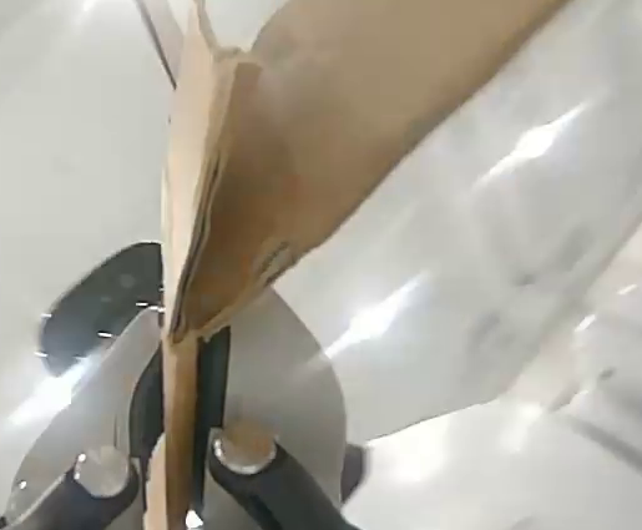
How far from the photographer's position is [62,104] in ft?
12.13

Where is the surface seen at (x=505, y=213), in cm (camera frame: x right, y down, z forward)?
(140.1, -38.8, 500.4)

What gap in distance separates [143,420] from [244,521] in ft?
0.09

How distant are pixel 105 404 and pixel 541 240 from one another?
539.5 cm

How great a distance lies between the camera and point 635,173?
532.7 cm

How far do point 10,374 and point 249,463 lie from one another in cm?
475.0

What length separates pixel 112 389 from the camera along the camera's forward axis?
3.82 inches

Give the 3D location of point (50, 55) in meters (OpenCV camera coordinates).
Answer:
(-1.617, -1.359, 3.563)

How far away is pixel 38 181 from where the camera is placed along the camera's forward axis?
3795 mm

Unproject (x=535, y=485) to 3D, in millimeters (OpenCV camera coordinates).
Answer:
(110, 111, 329)

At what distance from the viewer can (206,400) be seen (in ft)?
0.33

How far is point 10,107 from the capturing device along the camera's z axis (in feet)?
11.68

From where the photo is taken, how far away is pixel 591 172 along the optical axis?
5.16 m

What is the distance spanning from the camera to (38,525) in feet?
0.23

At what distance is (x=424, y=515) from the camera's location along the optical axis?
32.8 cm
